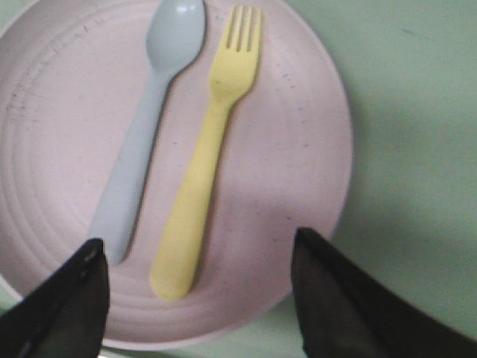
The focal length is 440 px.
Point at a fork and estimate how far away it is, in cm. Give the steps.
Position in the image: (235, 65)
Edge pixels: (165, 298), (252, 7)
Apparent size = sqrt((252 - 165)^2 + (298 - 7)^2) = 304 px
True size: about 16.3 cm
Distance from the camera = focal length * true size / apparent size = 440 * 16.3 / 304 = 23.6 cm
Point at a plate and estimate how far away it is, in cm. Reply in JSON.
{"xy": [51, 97], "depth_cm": 25.4}
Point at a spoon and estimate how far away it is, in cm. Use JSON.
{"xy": [175, 37], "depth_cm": 25.0}
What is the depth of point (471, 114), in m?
0.24
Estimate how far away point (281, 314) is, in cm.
22.3
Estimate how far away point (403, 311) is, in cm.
7.5
